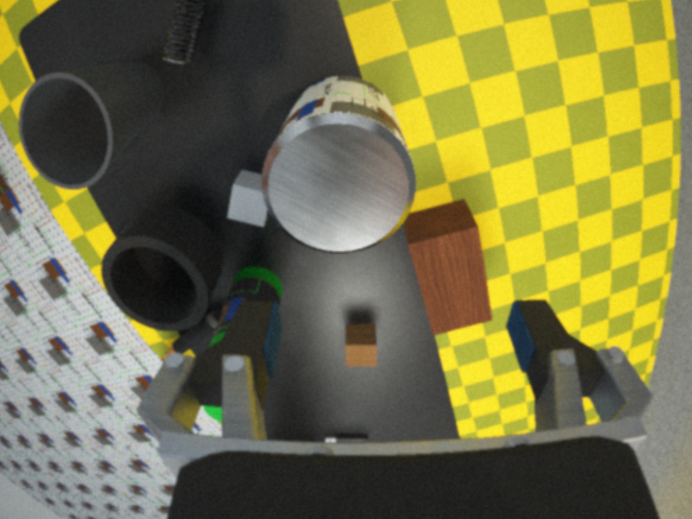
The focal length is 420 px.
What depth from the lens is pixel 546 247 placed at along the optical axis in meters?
0.341

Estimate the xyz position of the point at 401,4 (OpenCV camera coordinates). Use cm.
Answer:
(3.4, -16.5, 23.8)

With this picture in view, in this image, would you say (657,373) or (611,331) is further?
(657,373)

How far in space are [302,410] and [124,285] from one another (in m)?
0.249

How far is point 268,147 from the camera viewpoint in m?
0.296

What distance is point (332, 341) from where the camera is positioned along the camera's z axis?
15.86 inches

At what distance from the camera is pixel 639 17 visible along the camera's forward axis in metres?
0.225

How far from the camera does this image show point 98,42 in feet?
0.808

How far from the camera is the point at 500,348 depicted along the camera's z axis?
410mm

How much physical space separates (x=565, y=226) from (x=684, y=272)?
341 millimetres

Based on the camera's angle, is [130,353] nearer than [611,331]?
No

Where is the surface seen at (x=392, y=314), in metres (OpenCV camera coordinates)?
(0.042, 0.050, 0.383)

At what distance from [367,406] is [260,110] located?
337 mm

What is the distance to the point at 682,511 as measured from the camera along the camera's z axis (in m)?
0.533

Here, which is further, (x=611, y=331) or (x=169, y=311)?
(x=611, y=331)

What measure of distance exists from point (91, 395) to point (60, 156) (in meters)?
2.288

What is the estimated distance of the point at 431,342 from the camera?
1.323 feet
